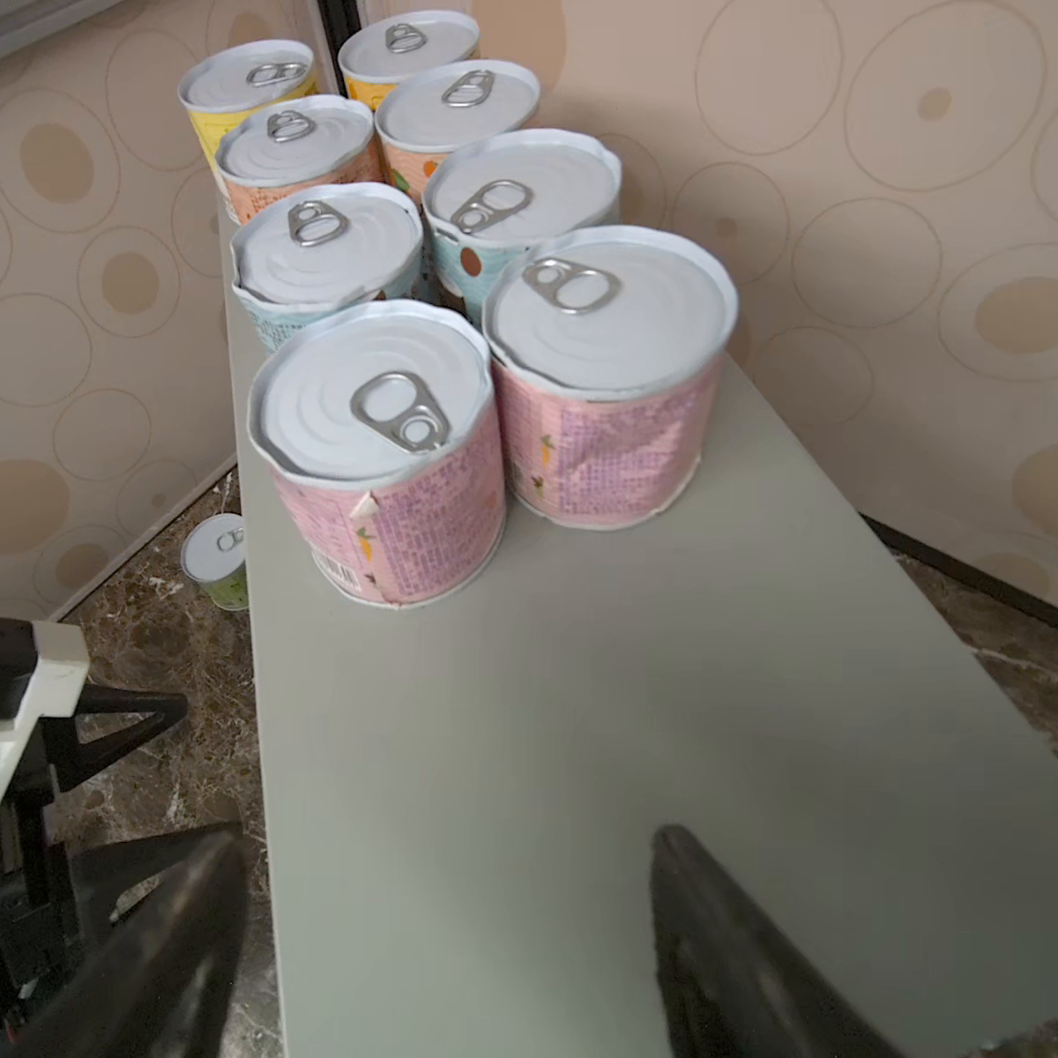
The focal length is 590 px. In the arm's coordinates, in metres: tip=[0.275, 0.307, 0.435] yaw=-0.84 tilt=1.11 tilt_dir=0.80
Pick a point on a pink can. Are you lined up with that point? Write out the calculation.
Pink can: at (609, 314)
Spot straight below the gripper: (482, 911)
Offset right in the image ~ 0.050 m
Offset up in the image ~ 0.138 m
Image right, in the arm's axes = (cos(yaw), sin(yaw)) = (cos(-0.84), sin(-0.84)) = (0.667, -0.745)
Image up, in the arm's axes = (-sin(yaw), cos(yaw)) = (0.745, 0.667)
Move = offset right * image right + offset up * image up = 0.050 * (0.667, -0.745) + 0.138 * (0.745, 0.667) = (0.136, 0.055) m
Goal = tip + move = (0.275, 0.307) + (0.136, 0.055) = (0.411, 0.362) m
Distance to move = sqrt(0.136**2 + 0.055**2) = 0.147 m
Lined up (within 0.02 m)? 0.147 >= 0.02, so no
